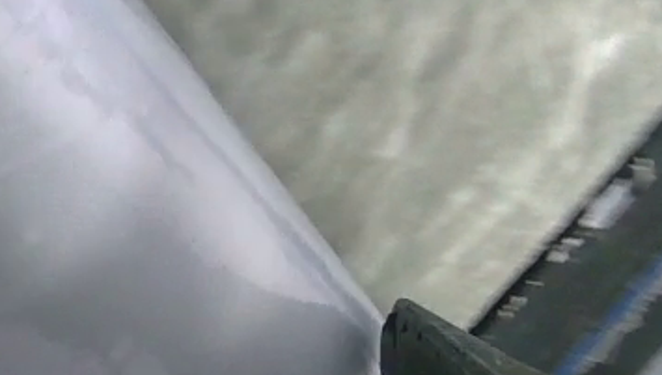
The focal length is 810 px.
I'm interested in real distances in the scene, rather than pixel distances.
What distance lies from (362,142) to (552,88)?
71 millimetres

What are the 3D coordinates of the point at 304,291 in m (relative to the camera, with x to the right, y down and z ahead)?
(-0.005, 0.019, 0.145)

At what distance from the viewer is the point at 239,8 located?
7.09 inches

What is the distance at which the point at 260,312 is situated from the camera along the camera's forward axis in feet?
0.451

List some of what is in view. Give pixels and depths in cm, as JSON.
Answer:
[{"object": "tube", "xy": [2, 194], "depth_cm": 10.8}]

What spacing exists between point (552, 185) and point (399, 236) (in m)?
0.064

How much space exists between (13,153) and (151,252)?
0.087ft

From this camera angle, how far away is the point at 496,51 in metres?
0.237

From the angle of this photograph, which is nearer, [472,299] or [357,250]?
[357,250]

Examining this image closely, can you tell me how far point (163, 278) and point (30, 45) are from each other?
4.1cm

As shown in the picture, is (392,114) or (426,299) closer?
(392,114)

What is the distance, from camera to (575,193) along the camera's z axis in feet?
0.970

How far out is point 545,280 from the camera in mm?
310

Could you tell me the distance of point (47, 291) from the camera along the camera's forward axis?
115 mm

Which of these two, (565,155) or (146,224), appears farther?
(565,155)

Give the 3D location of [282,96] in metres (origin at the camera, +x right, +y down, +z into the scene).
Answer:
(-0.012, -0.022, 0.199)

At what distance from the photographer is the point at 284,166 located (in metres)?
0.210

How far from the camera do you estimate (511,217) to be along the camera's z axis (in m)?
0.281
